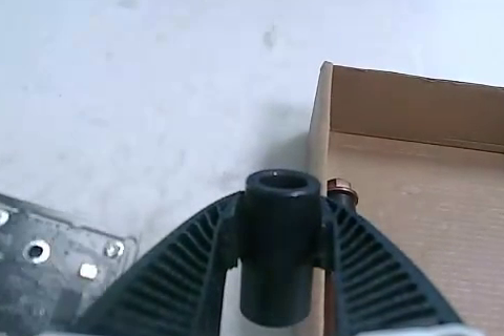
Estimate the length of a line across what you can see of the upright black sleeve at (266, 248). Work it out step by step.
Real size: about 2.0 cm
Endpoints: (239, 248), (318, 248)
Size in pixels = 318 - 239 = 79 px
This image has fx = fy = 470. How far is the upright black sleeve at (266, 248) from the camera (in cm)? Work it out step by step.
Distance from the camera = focal length * real size / size in pixels = 470 * 2.0 / 79 = 11.9 cm
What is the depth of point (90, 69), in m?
0.293
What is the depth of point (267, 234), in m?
0.117
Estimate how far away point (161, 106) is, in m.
0.279
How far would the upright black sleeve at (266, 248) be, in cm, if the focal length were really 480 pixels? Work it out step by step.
Distance from the camera = focal length * real size / size in pixels = 480 * 2.0 / 79 = 12.2 cm
